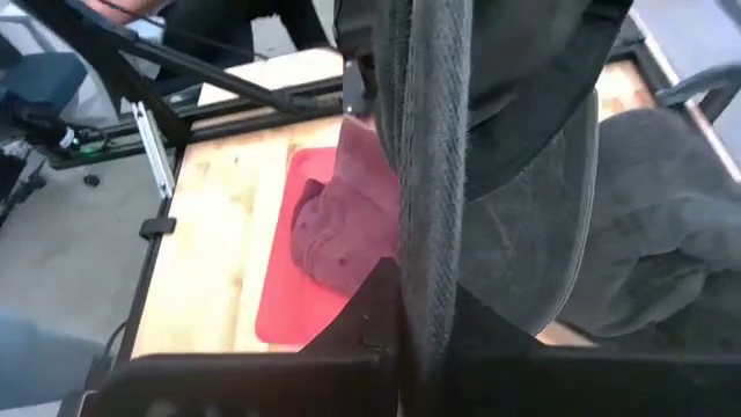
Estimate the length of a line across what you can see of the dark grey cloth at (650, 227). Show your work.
Real span ≈ 17.9 cm
Endpoints: (650, 110), (650, 324)
Apparent span = 324 - 110 = 214 px
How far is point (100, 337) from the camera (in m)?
1.507
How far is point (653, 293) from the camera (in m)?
0.308
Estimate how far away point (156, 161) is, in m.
0.608
